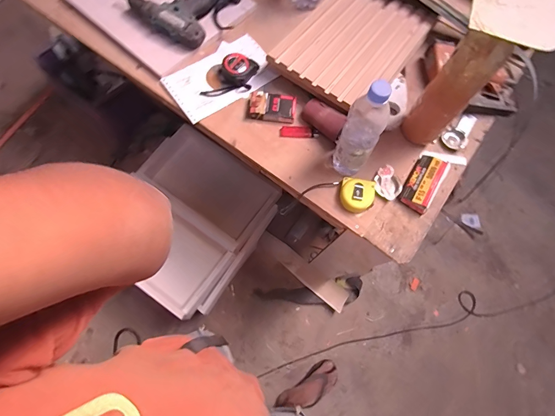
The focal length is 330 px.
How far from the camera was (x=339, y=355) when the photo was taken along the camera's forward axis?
1285 mm

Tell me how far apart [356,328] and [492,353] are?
55.2cm

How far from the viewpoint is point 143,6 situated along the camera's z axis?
716 millimetres

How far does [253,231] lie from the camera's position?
1205mm

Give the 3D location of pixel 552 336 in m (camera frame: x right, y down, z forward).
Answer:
(1.133, 0.529, 1.305)

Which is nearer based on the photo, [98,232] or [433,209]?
[98,232]

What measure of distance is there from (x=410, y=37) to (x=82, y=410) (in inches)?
33.12

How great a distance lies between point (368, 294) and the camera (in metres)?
1.340

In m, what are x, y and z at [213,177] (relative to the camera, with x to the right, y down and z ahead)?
(-0.234, -0.114, 1.240)

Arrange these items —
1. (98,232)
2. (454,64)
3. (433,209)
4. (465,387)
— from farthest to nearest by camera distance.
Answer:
(465,387) > (433,209) > (454,64) > (98,232)

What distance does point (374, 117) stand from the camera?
53.4 cm

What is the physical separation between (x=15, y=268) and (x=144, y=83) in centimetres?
71.4

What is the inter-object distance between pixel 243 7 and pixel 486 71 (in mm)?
573

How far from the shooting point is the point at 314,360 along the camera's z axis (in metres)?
1.277

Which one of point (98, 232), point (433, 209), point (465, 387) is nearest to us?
point (98, 232)

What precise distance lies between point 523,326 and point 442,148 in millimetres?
1101

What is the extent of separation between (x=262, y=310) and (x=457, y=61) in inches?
43.52

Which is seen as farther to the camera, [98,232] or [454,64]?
[454,64]

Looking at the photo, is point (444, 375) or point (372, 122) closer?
point (372, 122)

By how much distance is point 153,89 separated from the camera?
29.05 inches

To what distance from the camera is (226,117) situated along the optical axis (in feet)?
2.342

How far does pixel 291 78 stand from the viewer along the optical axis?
26.99 inches

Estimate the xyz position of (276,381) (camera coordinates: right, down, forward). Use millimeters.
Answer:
(2, 641, 1256)
